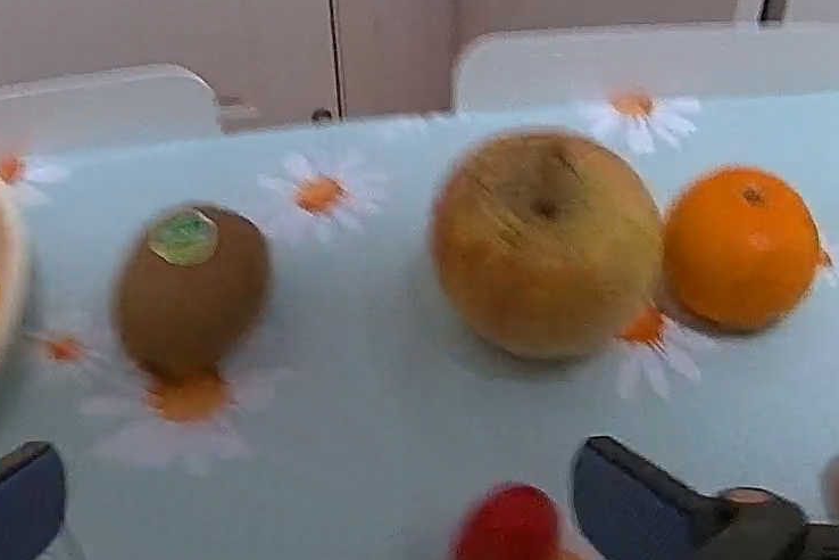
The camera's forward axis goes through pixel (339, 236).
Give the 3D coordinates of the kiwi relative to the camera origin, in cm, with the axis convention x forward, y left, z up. [26.3, 3.9, -1.6]
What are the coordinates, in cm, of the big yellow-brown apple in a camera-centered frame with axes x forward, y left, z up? [23.5, -6.4, 0.3]
